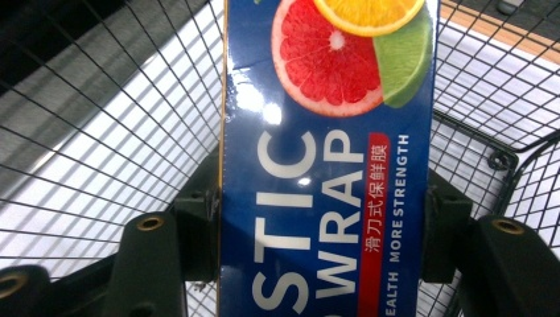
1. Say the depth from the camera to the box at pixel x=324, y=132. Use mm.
62 millimeters
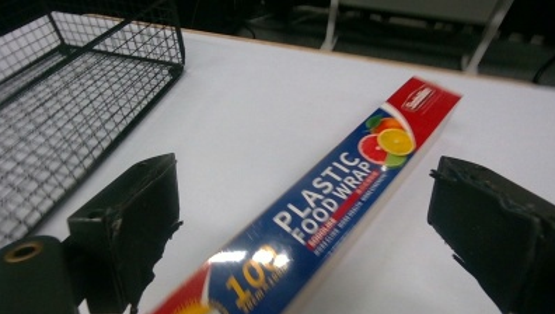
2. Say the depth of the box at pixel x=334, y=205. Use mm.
206 millimeters
